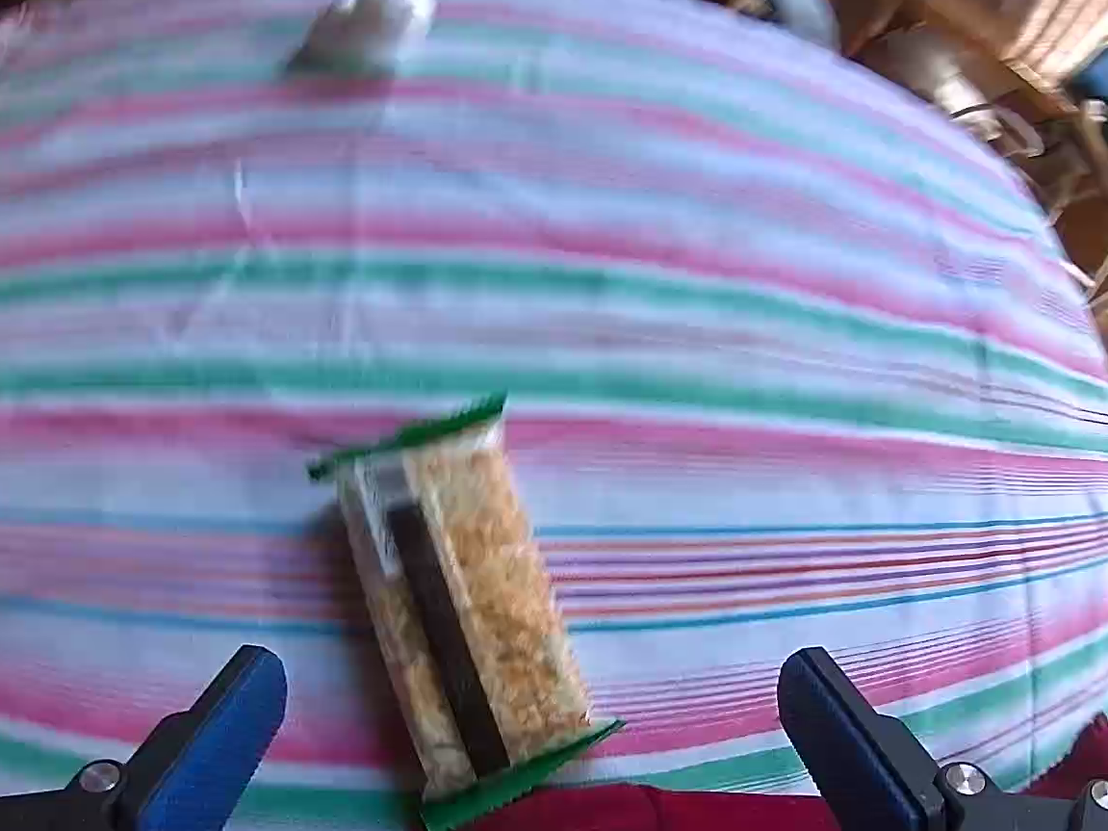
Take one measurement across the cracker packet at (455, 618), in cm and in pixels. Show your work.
True size ~ 4.9 cm
Opposite edges: (379, 646), (550, 584)
Size in the image = sqrt((550 - 379)**2 + (646 - 584)**2) = 182 px
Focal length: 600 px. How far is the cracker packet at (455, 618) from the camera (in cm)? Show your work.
Distance = focal length * true size / size in the image = 600 * 4.9 / 182 = 16.2 cm
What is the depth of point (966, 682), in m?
0.20
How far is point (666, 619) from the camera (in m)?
0.18
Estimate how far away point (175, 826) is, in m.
0.06
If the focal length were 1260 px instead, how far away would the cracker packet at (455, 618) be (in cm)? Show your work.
Distance = focal length * true size / size in the image = 1260 * 4.9 / 182 = 33.9 cm
